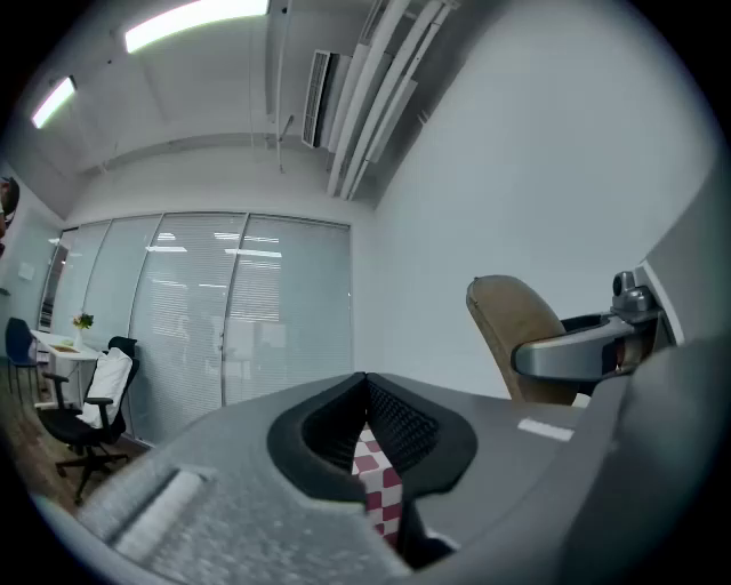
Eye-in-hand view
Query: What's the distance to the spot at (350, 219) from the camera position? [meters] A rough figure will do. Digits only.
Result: 1.8
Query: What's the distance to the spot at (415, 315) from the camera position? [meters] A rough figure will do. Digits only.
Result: 1.1
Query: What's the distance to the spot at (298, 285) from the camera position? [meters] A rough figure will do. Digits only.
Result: 1.5
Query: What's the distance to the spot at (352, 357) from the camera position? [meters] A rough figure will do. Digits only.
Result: 1.4
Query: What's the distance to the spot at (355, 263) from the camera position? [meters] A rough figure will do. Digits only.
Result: 1.7
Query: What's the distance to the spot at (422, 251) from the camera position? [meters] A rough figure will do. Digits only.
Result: 1.1
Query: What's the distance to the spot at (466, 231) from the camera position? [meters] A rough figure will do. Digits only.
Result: 0.7
